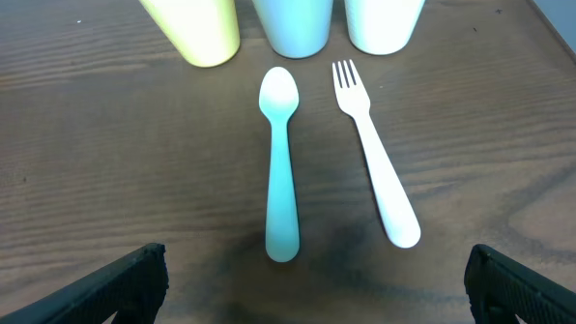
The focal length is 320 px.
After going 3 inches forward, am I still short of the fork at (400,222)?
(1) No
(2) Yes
(2)
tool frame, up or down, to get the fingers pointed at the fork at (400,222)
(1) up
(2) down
(2)
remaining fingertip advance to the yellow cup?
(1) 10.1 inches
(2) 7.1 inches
(2)
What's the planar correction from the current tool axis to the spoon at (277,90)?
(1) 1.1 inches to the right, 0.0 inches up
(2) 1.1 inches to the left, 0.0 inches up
(2)
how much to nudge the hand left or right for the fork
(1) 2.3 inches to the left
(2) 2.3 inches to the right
(2)
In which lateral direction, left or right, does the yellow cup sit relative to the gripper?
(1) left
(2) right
(1)
